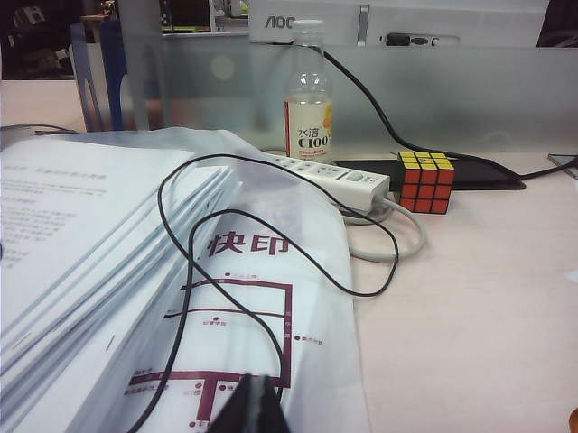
[request] Give me the range from the camera to point <181, 192>.
[reply] around 34.9 cm
[request] Point <144, 349> — depth?
[reply] around 25.5 cm
[request] Need depth of point <308, 294> from the camera.
[reply] around 32.4 cm
[request] Between point <304, 383> and point <525, 244>, what's closest to the camera?
[reply] point <304, 383>
[request] the camera and point <73, 58> more than 70 cm apart? (yes/no)
[reply] no
